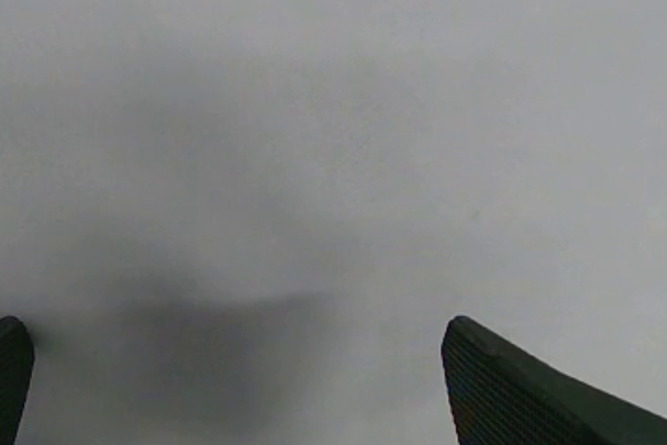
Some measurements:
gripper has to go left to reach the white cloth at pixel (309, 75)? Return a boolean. false
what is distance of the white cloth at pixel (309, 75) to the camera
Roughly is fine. about 6 inches
